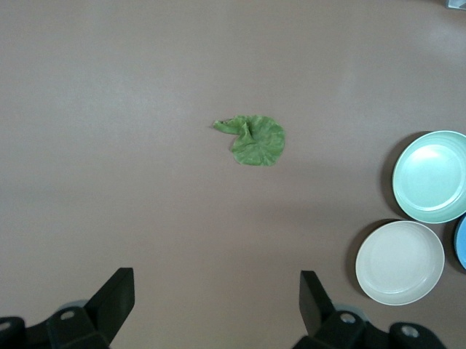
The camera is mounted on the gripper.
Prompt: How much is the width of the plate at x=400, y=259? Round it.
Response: Probably around 8 in.

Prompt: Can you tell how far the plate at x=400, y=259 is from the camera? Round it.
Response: Approximately 25 in.

